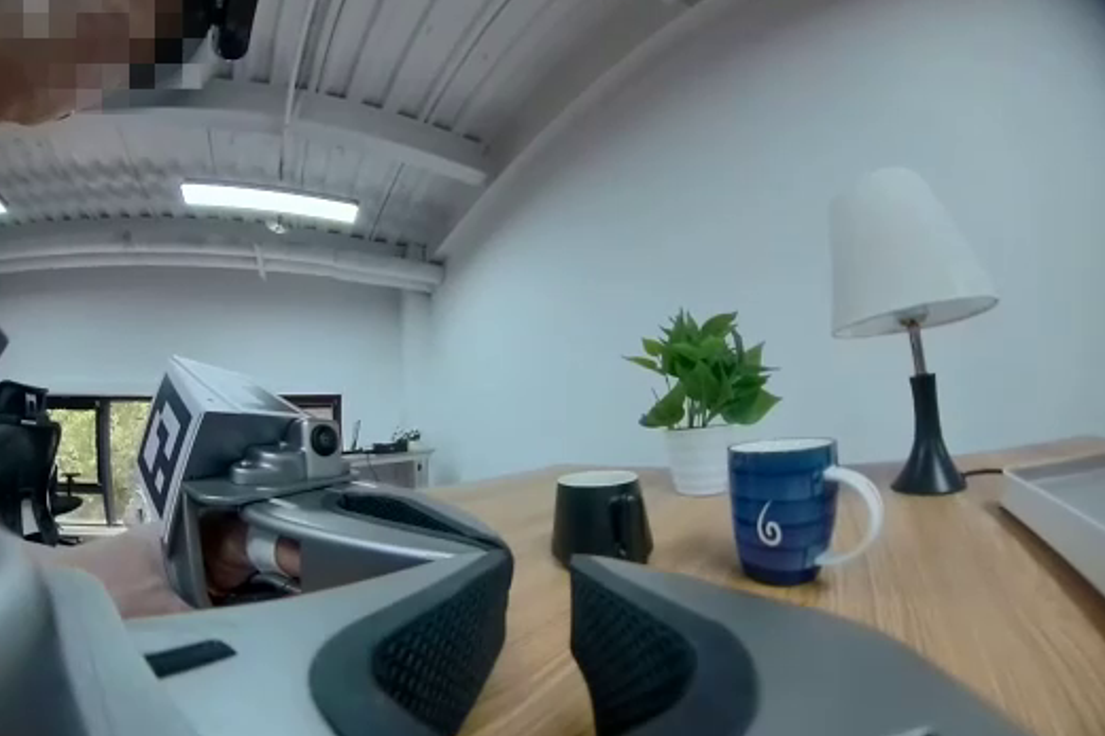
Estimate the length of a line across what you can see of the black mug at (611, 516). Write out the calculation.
Actual size ≈ 7.2 cm
Opposite edges: (555, 520), (646, 515)
Size in the image = √((646 − 555)² + (520 − 515)²) = 91 px
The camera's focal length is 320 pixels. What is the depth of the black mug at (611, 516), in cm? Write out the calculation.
Distance = focal length × actual size / size in the image = 320 × 7.2 / 91 = 25.3 cm
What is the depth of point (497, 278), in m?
2.092
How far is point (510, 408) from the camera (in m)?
1.969
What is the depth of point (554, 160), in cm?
164.2
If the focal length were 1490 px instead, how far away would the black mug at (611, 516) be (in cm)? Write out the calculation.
Distance = focal length × actual size / size in the image = 1490 × 7.2 / 91 = 117.9 cm
